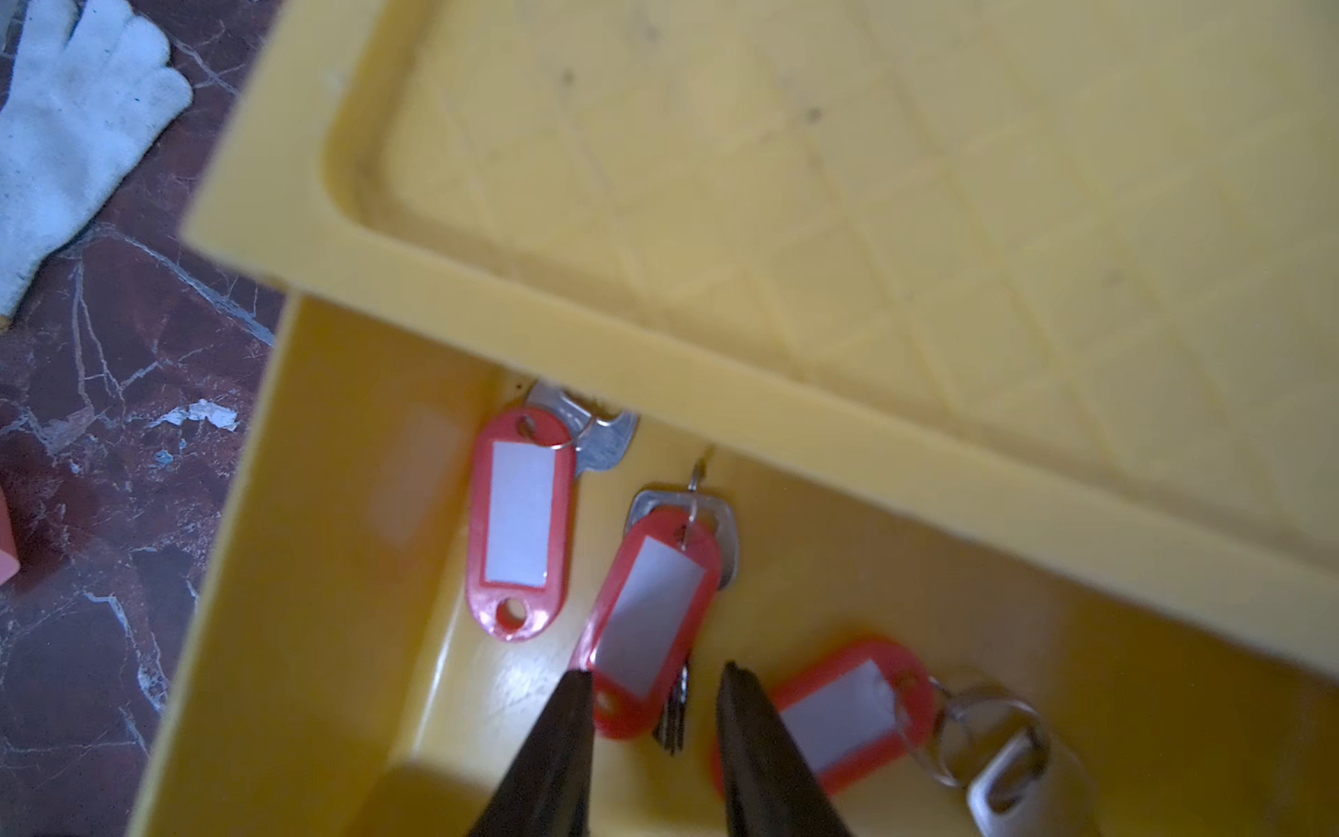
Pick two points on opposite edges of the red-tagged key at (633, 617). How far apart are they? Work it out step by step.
Physical size ≈ 2.2 cm
Edge pixels: (596, 601), (692, 644)
Size in the image = sqrt((692 - 596)^2 + (644 - 601)^2) = 105 px
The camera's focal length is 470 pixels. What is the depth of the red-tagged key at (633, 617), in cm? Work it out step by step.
Distance from the camera = focal length * physical size / size in the image = 470 * 2.2 / 105 = 9.8 cm
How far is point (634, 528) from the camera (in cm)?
10.3
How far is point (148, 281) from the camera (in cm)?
29.3
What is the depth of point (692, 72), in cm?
4.7
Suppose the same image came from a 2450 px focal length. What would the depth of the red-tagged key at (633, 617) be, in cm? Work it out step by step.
Distance from the camera = focal length * physical size / size in the image = 2450 * 2.2 / 105 = 51.3 cm
